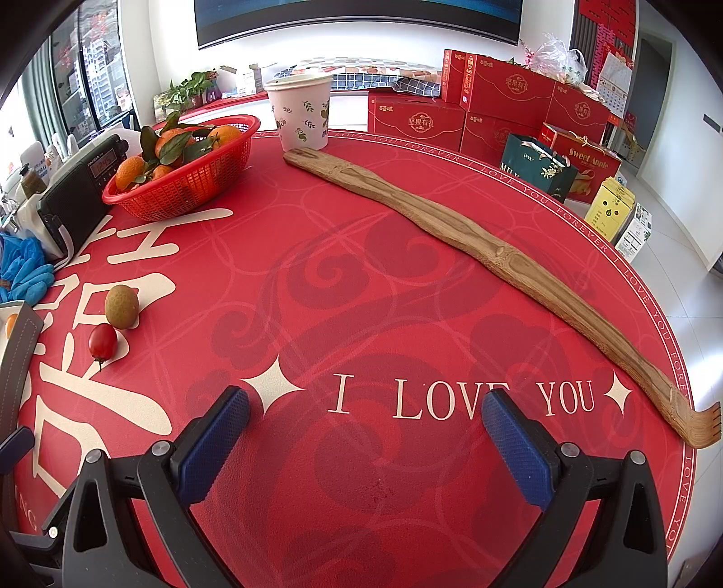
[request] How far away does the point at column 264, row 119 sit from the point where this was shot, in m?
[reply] 1.202 meters.
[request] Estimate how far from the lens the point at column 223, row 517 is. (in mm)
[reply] 80 millimeters.
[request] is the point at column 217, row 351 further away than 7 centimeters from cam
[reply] Yes.
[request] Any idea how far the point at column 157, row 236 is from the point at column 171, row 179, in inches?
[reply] 2.4 inches.
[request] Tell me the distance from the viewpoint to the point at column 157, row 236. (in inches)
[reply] 7.3 inches.
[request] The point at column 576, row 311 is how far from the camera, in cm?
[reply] 13.1 centimeters.
